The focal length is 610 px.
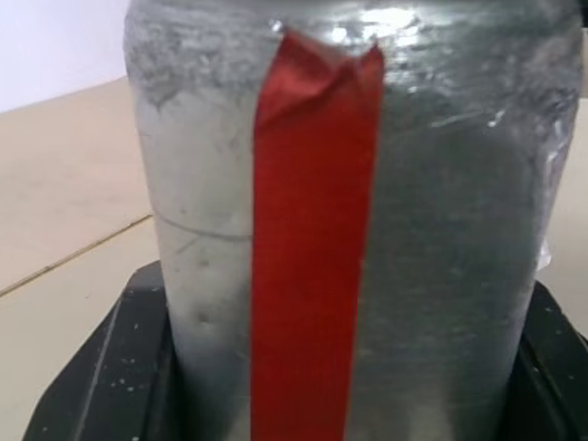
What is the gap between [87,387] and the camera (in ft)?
0.206

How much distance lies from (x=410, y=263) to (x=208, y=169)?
0.067 ft

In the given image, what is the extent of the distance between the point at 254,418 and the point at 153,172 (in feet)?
0.087

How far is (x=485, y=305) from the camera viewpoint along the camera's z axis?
0.196 feet

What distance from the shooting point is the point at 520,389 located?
0.222 feet

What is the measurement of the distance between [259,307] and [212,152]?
0.015 metres

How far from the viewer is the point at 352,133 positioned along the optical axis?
0.054 metres

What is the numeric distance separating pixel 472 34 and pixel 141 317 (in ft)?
0.152

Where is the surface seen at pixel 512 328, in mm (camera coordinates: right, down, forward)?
(23, 11, 64)

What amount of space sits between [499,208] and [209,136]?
27 mm

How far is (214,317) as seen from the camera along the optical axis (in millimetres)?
61

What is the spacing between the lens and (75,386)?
6.3 centimetres

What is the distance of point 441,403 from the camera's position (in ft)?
0.205

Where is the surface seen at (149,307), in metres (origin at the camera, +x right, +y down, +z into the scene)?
(-0.017, 0.010, 0.072)

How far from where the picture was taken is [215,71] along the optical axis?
0.054 metres

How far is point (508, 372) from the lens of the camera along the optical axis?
0.223 feet

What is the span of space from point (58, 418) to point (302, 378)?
2.5 cm

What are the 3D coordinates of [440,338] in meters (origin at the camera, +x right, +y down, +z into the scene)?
(0.014, 0.011, 0.059)
